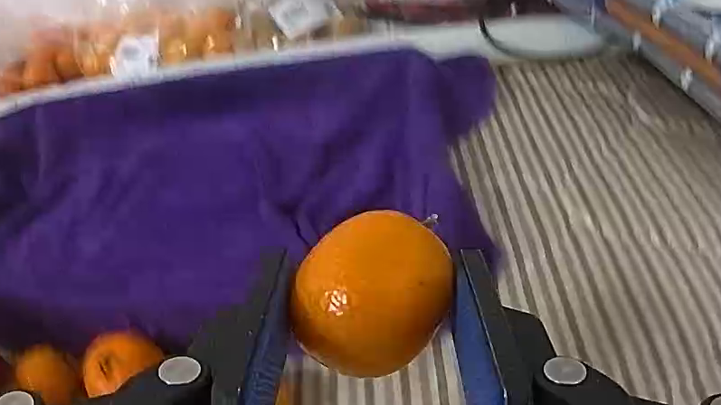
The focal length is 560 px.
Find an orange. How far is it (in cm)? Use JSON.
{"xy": [373, 289], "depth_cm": 10.2}
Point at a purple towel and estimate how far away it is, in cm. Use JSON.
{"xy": [137, 208], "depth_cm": 33.3}
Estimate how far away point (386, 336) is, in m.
0.101
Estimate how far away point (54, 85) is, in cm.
48.6
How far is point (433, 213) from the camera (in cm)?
25.8
